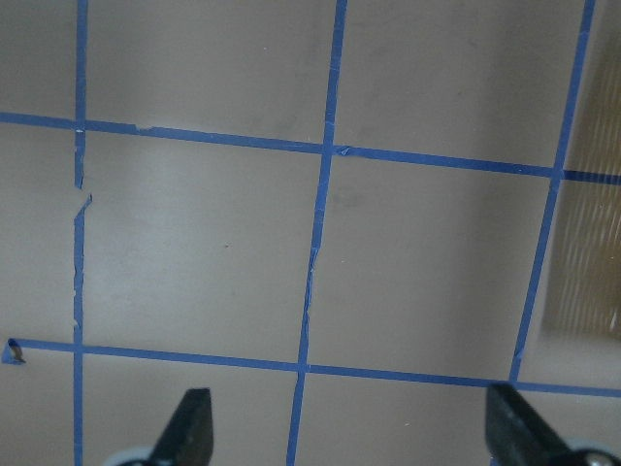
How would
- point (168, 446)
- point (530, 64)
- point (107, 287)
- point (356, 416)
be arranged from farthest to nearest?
point (356, 416) > point (107, 287) > point (530, 64) > point (168, 446)

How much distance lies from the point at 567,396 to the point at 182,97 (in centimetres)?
53.0

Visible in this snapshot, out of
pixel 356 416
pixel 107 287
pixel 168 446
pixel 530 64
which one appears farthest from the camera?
pixel 356 416

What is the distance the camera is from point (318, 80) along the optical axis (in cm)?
43.9

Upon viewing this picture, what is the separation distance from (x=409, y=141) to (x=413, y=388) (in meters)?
0.273

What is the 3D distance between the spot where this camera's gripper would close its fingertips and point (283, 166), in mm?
323

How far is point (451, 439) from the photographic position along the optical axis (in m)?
0.522

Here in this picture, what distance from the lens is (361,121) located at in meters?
0.448

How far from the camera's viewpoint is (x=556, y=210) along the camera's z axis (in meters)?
0.469

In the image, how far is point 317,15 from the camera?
0.427 m

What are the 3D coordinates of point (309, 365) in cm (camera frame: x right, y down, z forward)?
(-0.4, 14.7, 50.0)

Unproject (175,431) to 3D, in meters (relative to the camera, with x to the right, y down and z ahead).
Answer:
(-0.036, 0.052, 0.117)

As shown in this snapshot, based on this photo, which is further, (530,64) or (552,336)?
(552,336)

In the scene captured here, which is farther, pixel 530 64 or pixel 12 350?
pixel 12 350

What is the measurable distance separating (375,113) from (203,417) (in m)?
0.370

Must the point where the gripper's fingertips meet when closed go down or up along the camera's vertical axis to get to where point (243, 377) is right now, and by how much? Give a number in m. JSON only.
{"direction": "down", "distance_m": 0.102}

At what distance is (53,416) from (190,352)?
0.581 ft

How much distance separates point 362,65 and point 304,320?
26.9 centimetres

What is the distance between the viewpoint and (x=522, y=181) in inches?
18.21

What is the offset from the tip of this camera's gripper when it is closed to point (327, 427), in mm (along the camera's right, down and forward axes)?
(5, 165, 356)

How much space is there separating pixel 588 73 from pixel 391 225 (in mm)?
243

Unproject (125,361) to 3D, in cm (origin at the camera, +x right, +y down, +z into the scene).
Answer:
(-20.5, 14.1, 49.6)

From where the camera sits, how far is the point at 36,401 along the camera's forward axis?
504 mm

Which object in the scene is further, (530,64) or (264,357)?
(264,357)

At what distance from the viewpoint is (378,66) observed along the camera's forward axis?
0.438 metres

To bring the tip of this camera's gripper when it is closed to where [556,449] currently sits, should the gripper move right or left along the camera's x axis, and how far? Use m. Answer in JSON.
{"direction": "right", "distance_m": 0.047}

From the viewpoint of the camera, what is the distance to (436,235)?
473 mm
